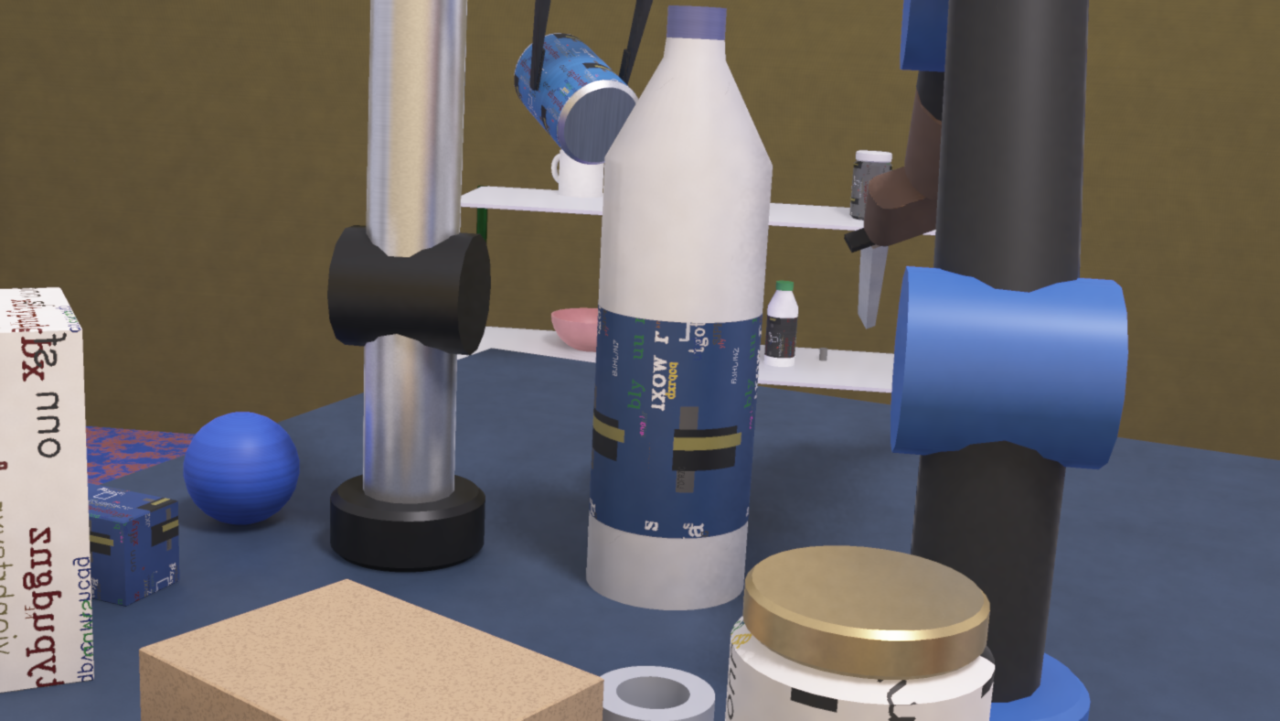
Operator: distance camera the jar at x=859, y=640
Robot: 0.405 m
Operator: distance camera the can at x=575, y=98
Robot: 1.134 m
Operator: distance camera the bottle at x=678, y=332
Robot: 0.725 m
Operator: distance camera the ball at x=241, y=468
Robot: 0.820 m
